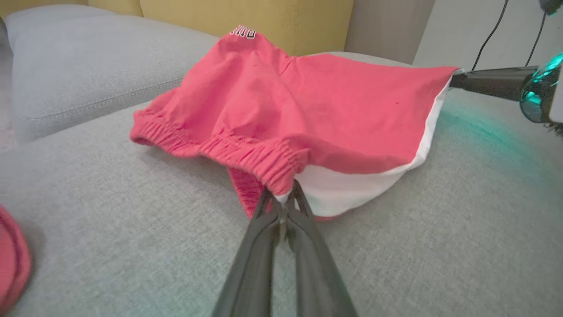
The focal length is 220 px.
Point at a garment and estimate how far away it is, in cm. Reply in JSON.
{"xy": [321, 119], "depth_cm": 21.0}
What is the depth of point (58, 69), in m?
0.414
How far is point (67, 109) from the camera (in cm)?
35.3
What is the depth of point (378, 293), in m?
0.109
